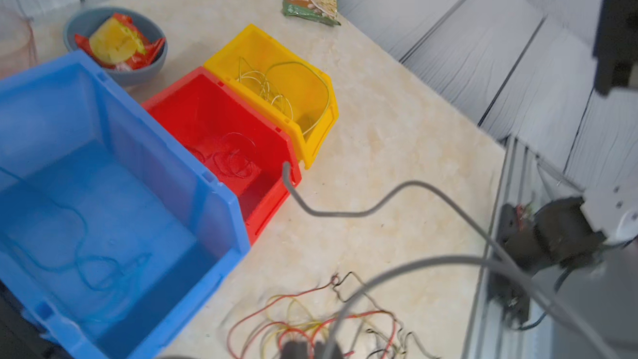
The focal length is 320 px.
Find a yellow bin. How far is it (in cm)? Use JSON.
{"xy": [286, 88], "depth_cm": 50.3}
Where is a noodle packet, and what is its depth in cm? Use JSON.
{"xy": [311, 3], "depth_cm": 67.9}
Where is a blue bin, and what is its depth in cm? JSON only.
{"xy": [98, 219], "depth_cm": 33.9}
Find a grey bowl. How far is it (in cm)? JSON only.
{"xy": [88, 19], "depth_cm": 42.0}
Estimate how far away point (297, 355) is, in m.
0.082
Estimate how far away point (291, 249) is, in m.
0.407
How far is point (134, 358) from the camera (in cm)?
25.3
